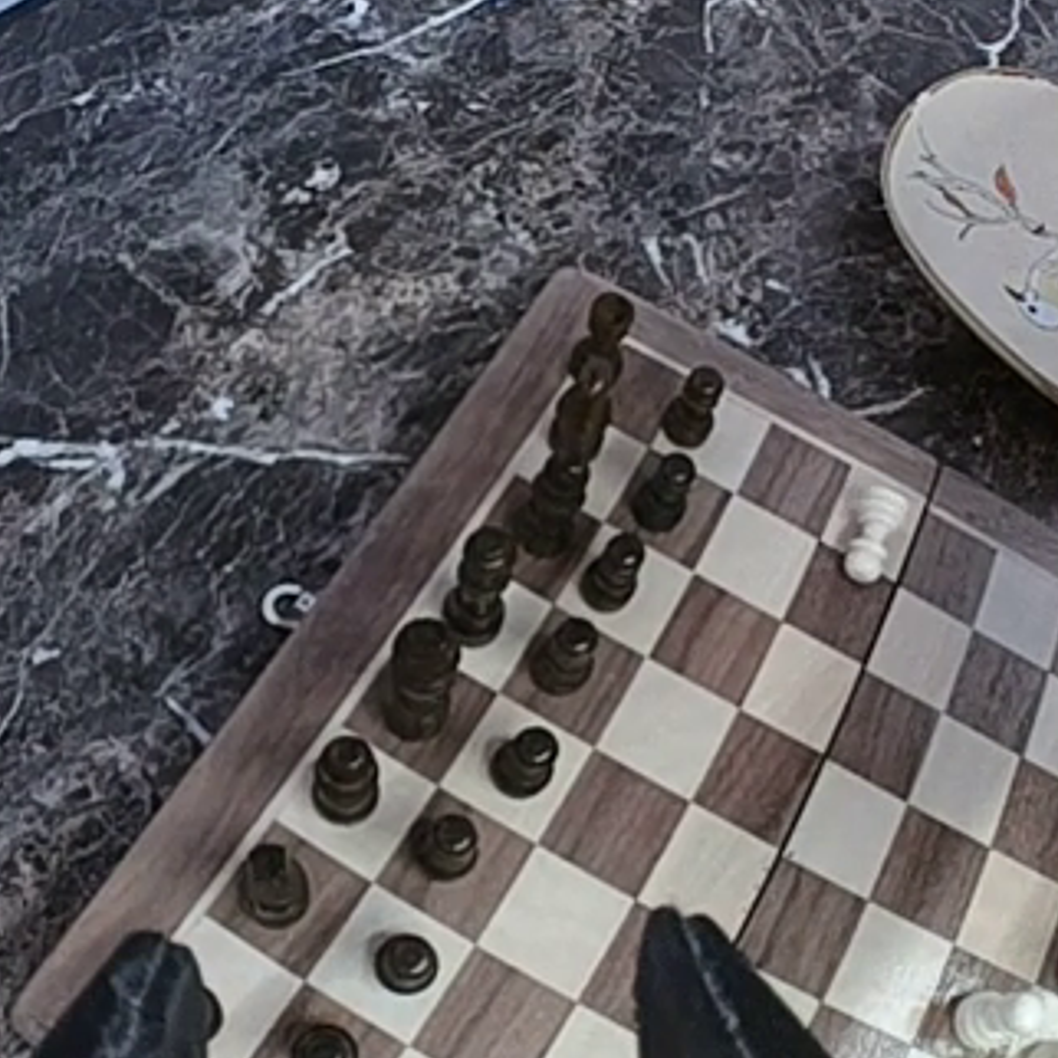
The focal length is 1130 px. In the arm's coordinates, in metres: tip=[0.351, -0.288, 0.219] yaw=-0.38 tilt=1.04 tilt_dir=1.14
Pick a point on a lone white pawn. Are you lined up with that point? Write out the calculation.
Lone white pawn: pixel (875, 533)
Going straight down, the gripper lands at: (367, 1043)
Error right in the picture: about 0.154 m
Error up in the picture: about 0.137 m
Picture right, in the arm's axes = (cos(yaw), sin(yaw)) = (cos(-0.38), sin(-0.38)) = (0.929, -0.371)
Picture up, in the arm's axes = (-sin(yaw), cos(yaw)) = (0.371, 0.929)
Move = error right * picture right + error up * picture up = 0.154 * (0.929, -0.371) + 0.137 * (0.371, 0.929) = (0.194, 0.070) m
New position = tip + move = (0.351, -0.288) + (0.194, 0.070) = (0.545, -0.218) m
Length of the move = sqrt(0.194^2 + 0.070^2) = 0.206 m
Lined up (within 0.02 m)? 0.206 >= 0.02, so no
